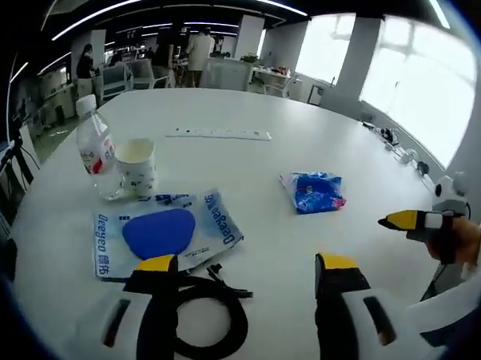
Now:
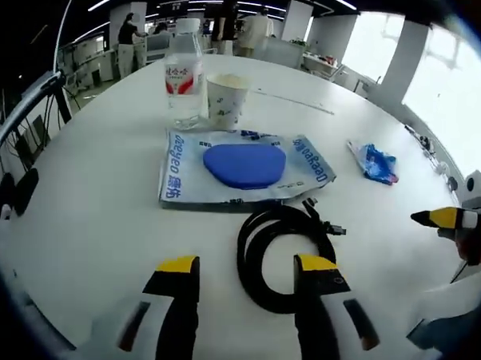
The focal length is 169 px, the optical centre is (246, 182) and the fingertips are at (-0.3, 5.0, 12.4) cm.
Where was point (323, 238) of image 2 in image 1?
[233, 301]
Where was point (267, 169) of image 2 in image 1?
[175, 238]
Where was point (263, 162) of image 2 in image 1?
[171, 231]
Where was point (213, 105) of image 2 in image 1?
[126, 176]
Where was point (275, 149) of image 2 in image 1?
[184, 213]
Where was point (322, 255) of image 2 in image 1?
[232, 315]
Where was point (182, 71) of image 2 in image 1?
[90, 154]
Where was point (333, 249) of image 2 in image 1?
[243, 310]
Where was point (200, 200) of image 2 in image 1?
[124, 275]
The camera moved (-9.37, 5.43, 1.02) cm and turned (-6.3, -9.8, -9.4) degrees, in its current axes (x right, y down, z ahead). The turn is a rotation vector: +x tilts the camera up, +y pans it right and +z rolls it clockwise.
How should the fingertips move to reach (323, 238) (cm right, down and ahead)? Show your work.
In image 1: (233, 301)
Lens distortion: too large to triangulate
Depth: about 16.1 cm
Right of the camera: about 8.2 cm
Down from the camera: about 6.0 cm
Offset = (right, down, depth) - fingertips = (8.2, 6.0, 16.1) - (-0.3, 5.0, 12.4) = (8.5, 1.0, 3.7) cm
Is that point where the fingertips would close? no
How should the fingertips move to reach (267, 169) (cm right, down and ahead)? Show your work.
In image 1: (175, 238)
Lens distortion: too large to triangulate
Depth: about 21.0 cm
Right of the camera = (x - centre x) * depth / focal length = (267 - 246) * 21.0 / 169 = 2.6 cm
Down from the camera = (y - centre y) * depth / focal length = (169 - 182) * 21.0 / 169 = -1.6 cm
Offset = (right, down, depth) - fingertips = (2.6, -1.6, 21.0) - (-0.3, 5.0, 12.4) = (2.9, -6.6, 8.6) cm
Is that point where the fingertips would close? no
